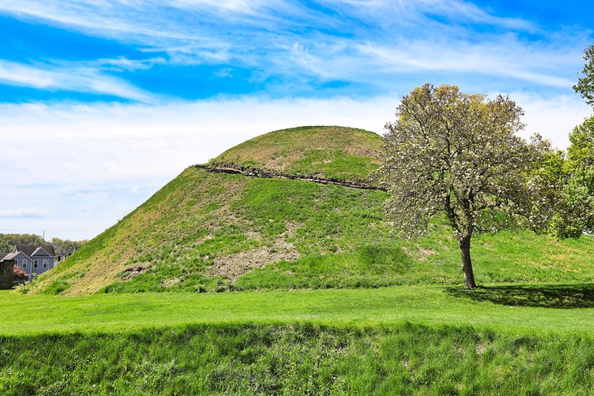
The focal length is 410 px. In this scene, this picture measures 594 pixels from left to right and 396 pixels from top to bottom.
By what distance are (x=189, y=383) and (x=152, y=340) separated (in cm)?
290

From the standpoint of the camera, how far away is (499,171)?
2672 cm

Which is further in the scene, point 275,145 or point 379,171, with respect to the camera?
point 275,145

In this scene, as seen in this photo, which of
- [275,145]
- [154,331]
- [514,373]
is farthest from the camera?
[275,145]

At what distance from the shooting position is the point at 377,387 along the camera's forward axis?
53.7ft

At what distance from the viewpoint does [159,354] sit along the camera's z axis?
1811cm

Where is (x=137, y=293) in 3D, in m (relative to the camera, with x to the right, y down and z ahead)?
(-13.97, 8.36, 36.22)

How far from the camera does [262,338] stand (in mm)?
18859

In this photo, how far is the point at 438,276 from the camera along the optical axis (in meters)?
35.8

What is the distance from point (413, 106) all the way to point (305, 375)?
20.8m

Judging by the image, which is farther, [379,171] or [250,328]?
[379,171]

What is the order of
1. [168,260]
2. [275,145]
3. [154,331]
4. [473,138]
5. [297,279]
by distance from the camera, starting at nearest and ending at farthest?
[154,331] < [473,138] < [297,279] < [168,260] < [275,145]

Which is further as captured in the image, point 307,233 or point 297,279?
point 307,233

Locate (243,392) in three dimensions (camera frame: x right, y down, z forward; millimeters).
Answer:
(-2164, 7898, 16750)

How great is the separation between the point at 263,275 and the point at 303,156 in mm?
33479

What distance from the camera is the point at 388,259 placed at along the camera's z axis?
3922cm

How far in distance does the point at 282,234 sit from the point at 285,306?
677 inches

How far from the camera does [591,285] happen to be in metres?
32.1

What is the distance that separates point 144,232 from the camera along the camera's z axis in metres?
51.1

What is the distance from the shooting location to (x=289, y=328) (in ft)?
63.2

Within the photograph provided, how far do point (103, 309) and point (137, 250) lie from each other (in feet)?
62.2

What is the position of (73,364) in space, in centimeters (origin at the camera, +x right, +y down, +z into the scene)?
(-966, 722, 1784)

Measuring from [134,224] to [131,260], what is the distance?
13796 mm
